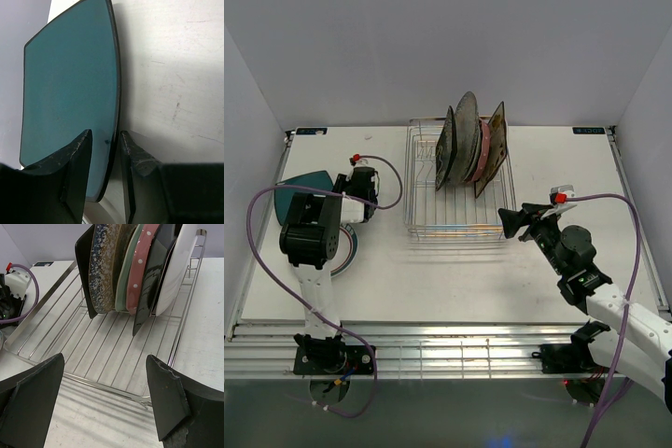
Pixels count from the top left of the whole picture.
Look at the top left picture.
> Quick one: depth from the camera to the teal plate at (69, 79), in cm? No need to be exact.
About 18 cm.
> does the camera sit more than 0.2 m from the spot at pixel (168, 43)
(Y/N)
N
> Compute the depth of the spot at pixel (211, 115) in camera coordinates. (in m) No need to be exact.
Approximately 0.11 m.
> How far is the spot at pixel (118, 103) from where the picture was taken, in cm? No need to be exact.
The spot at pixel (118, 103) sits about 14 cm away.
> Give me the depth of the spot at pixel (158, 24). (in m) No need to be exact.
0.13 m from the camera.
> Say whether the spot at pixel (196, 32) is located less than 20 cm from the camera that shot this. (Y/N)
Y
